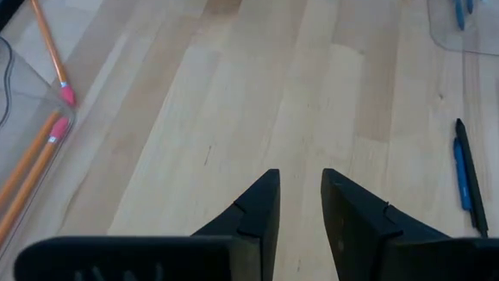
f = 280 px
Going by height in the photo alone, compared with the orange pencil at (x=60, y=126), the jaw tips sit lower.
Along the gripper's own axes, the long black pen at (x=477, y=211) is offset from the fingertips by 22.0 cm right, 13.0 cm down and 17.2 cm forward.
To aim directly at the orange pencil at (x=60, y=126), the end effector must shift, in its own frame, down.
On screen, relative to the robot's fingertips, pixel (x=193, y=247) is lower.
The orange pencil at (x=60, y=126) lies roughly 33.7 cm from the fingertips.
